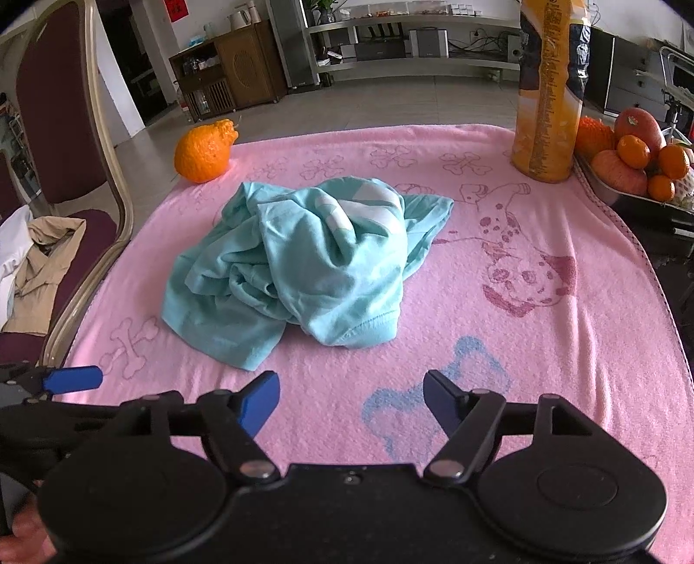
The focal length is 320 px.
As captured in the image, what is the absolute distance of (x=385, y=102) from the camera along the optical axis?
157.8 centimetres

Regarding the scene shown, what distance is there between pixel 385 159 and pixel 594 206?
283 millimetres

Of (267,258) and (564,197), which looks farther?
(564,197)

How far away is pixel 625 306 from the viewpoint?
0.222m

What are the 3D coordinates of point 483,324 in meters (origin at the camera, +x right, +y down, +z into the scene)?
(0.102, 0.017, 0.242)

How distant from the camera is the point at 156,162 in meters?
1.784

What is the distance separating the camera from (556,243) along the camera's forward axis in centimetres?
27.8

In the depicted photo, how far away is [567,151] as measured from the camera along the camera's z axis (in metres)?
0.302

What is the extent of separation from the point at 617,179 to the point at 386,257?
0.996ft

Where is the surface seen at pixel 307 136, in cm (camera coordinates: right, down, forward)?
(-7.8, -27.7, 48.7)

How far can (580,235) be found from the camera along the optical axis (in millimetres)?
279

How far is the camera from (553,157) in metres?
0.312

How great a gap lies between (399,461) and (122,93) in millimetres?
3928

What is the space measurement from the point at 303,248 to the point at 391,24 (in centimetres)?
215.5

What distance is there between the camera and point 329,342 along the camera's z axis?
238 millimetres

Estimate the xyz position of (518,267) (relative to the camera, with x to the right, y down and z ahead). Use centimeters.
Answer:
(15.0, -3.2, 27.0)

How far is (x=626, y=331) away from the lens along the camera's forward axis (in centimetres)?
20.8

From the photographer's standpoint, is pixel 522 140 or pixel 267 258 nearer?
pixel 267 258

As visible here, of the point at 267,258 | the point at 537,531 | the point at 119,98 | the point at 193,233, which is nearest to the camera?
the point at 537,531

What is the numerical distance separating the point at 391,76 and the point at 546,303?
220.0cm

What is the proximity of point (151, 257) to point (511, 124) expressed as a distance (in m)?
1.588

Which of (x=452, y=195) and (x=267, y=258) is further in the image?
(x=452, y=195)

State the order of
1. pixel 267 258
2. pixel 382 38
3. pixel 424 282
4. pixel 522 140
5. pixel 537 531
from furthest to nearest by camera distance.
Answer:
pixel 382 38
pixel 522 140
pixel 424 282
pixel 267 258
pixel 537 531
